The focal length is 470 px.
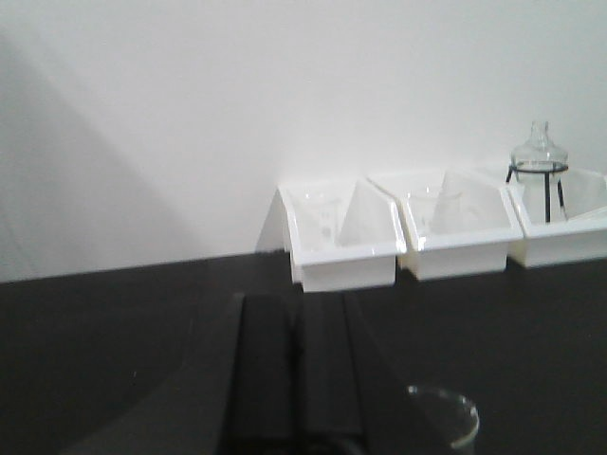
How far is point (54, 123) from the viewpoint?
748 millimetres

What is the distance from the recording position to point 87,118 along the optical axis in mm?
752

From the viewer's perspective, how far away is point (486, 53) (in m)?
0.800

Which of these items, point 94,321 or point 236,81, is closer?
point 94,321

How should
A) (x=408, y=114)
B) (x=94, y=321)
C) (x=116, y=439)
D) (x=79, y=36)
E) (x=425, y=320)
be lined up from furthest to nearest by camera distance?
1. (x=408, y=114)
2. (x=79, y=36)
3. (x=94, y=321)
4. (x=425, y=320)
5. (x=116, y=439)

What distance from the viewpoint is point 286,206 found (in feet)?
2.178

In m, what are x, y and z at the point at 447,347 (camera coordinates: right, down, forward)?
(0.158, 0.145, 0.482)

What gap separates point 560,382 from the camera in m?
0.414

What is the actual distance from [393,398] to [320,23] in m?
0.759

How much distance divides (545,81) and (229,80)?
54.7 centimetres

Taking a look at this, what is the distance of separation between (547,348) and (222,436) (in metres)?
0.492

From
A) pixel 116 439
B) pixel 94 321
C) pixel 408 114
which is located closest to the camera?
pixel 116 439

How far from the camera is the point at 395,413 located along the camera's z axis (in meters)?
0.072

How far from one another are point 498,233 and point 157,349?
1.486ft

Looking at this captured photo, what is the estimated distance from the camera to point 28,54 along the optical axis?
0.724 metres

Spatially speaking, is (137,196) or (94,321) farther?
(137,196)

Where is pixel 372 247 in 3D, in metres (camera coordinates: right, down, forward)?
(0.103, 0.055, 0.608)

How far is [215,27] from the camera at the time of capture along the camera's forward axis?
0.745m

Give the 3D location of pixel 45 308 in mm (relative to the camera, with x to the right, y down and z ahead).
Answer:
(-347, 145, 662)

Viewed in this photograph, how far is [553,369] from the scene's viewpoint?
1.422ft

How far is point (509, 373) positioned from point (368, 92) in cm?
50.4

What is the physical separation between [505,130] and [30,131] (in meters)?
0.795
